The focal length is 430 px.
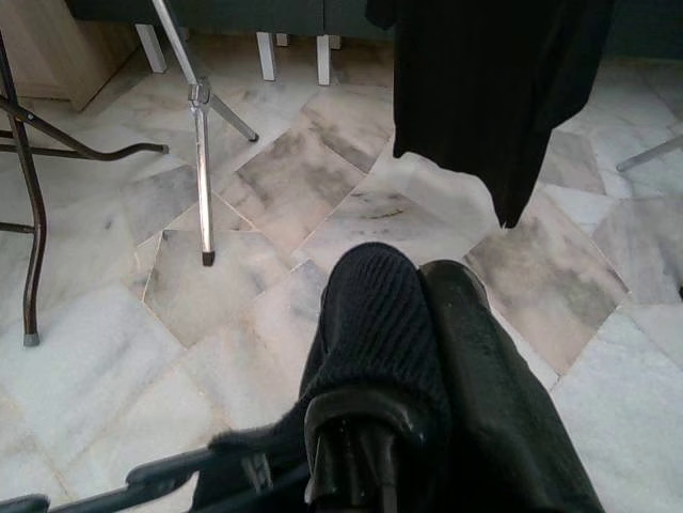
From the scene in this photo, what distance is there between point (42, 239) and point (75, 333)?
0.691 ft

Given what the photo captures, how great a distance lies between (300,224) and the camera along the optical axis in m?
1.09

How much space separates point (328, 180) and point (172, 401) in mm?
672

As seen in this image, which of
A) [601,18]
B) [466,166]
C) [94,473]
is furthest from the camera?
[466,166]

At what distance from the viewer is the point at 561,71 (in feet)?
1.87

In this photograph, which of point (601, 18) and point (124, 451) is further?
point (124, 451)

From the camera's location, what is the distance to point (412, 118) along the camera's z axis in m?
0.95

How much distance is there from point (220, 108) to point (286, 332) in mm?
566

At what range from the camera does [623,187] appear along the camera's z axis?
1.18 meters

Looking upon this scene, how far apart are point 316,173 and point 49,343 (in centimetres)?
74.8

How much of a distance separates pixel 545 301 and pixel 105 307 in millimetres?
981

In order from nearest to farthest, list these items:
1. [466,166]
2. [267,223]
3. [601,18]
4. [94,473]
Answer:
[601,18], [94,473], [466,166], [267,223]

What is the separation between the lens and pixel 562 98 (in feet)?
1.96

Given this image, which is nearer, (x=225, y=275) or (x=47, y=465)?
(x=47, y=465)

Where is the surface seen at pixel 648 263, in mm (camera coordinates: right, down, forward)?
(730, 29, 1017)

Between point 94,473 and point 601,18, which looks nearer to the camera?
point 601,18

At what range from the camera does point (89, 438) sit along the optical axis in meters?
0.79

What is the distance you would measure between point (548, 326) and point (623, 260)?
293 millimetres

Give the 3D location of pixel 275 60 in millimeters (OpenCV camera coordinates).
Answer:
(-230, -658, 1473)

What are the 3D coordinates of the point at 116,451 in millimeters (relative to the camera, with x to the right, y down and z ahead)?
(-410, 363, 773)

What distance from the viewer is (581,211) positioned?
3.678ft

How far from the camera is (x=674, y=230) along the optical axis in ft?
3.55

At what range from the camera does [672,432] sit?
0.79 meters
